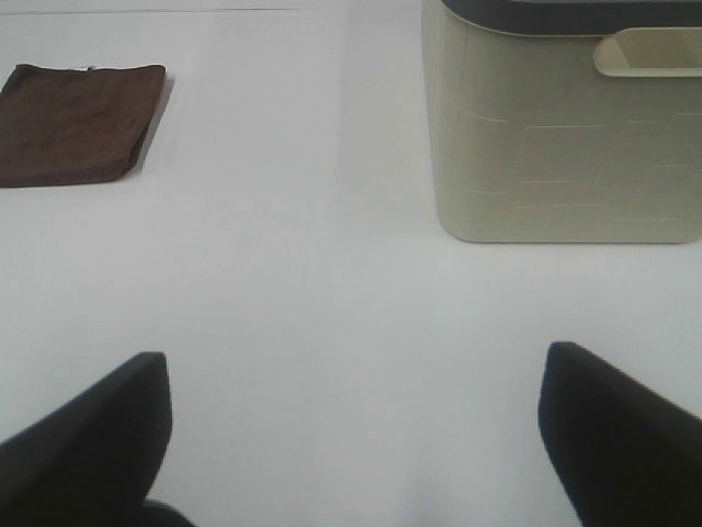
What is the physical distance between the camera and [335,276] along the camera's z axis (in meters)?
0.431

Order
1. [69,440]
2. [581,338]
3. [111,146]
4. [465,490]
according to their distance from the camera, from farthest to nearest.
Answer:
1. [111,146]
2. [581,338]
3. [465,490]
4. [69,440]

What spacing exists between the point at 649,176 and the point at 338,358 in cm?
23.6

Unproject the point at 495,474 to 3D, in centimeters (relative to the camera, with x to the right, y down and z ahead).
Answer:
(8.7, 13.9, 33.3)

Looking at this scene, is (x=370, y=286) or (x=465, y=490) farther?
(x=370, y=286)

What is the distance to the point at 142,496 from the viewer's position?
0.345 feet

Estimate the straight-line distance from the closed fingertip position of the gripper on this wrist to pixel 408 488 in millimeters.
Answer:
241

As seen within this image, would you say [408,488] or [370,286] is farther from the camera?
[370,286]

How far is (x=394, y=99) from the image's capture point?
574mm

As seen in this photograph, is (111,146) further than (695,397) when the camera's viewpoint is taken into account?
Yes

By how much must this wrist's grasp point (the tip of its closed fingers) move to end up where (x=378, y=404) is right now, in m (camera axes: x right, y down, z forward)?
(0.018, 0.074, 0.243)

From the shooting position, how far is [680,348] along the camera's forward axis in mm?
379

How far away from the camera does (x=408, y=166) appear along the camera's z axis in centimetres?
51.0

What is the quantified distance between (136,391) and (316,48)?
59.2cm

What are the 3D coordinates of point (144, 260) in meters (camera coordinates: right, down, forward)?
(-0.166, 0.013, 0.443)

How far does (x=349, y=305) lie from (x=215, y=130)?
0.246 m

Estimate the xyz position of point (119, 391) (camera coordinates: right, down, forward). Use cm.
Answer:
(-4.1, 2.6, 9.7)

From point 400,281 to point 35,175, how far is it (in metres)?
0.341

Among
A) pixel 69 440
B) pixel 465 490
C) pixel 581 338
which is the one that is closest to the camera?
pixel 69 440

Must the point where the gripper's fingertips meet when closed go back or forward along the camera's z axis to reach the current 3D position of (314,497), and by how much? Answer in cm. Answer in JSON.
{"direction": "forward", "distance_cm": 20.7}

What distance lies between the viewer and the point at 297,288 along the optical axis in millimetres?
424

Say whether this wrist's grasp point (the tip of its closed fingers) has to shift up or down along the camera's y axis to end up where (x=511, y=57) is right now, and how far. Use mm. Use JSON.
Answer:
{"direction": "up", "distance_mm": 124}

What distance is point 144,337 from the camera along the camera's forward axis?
398 millimetres

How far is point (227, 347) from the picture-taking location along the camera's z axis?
0.393 meters

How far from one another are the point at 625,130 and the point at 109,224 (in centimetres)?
39.5

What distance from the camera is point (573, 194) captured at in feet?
1.220

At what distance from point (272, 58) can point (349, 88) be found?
0.342ft
